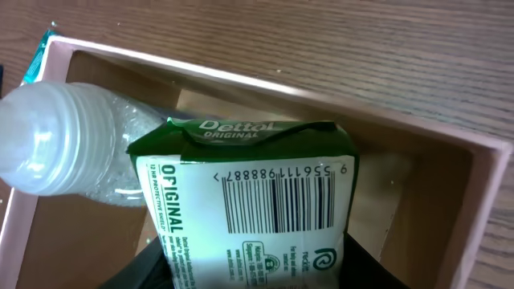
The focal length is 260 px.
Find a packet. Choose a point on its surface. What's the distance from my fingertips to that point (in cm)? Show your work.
Where the fingertips would meet: pixel (254, 239), depth ≈ 9.5 cm
Packet: pixel (246, 181), depth ≈ 6.1 cm
Forward = object depth − fingertip depth = 6.1 − 9.5 = -3.4 cm
Right of the fingertips ≈ -0.2 cm
Down from the fingertips ≈ -2.6 cm
Straight-line distance = √(forward² + right² + down²) = √((-3.4)² + (-0.2)² + (-2.6)²) = 4.3 cm
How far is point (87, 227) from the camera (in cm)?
17.2
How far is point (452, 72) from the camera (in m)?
0.153
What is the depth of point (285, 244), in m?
0.065
